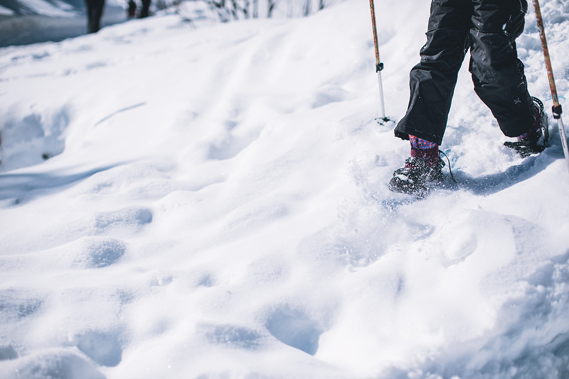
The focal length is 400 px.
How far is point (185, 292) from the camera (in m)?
1.352
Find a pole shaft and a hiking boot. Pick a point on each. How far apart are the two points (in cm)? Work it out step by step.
Pole shaft: pixel (381, 94), depth ≈ 202.0 cm
Hiking boot: pixel (534, 136), depth ≈ 161.3 cm
Gap in the image plane ≈ 58.7 cm
Depth gap = 202.0 - 161.3 = 40.7 cm
Total distance = √(gap in the image plane² + depth gap²) = √(58.7² + 40.7²) = 71.4 cm
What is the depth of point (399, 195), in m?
1.625
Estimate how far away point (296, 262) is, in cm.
140.3
